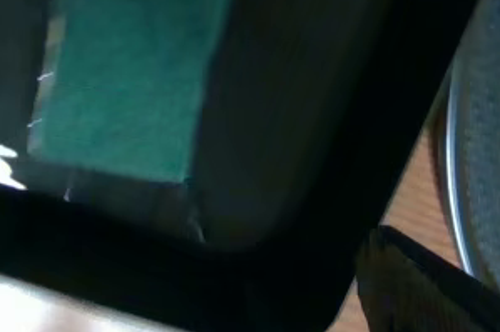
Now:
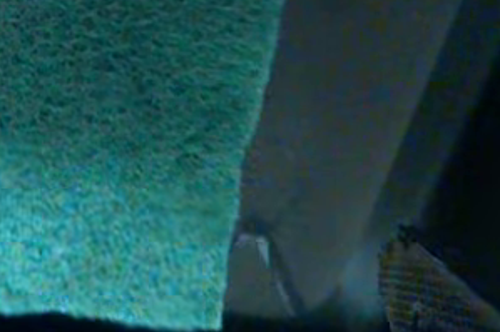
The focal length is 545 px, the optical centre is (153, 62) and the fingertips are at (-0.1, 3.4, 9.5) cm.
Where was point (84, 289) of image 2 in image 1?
[101, 147]
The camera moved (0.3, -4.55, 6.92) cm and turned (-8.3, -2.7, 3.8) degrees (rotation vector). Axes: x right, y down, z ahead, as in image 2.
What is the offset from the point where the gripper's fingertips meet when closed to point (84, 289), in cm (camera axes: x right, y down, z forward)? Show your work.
Same point in image 1: (101, 147)
Lens distortion: small
Without the rotation = (101, 147) rotated by (8.3, 2.7, -3.8) degrees = (130, 70)
Shift in y = 70 - 289 = -219 px
Pixels from centre = 70 - 62 = 8 px
Depth = (focal length * move down - pixels from centre * move ahead) / shift = (545 * (-4.55) - 8 * 6.92) / (-219) = (-2479.75 - 55.36) / (-219) = -2535.11 / (-219) = 11.6 cm
Right of the camera = (x - centre x) * depth / focal length = (84 - 153) * 11.6 / 545 = -1.5 cm
Down from the camera = (y - centre y) * depth / focal length = (289 - 62) * 11.6 / 545 = 4.8 cm
Offset = (right, down, depth) - fingertips = (-1.5, 4.8, 11.6) - (-0.1, 3.4, 9.5) = (-1.4, 1.4, 2.1) cm
Between the fingers? no
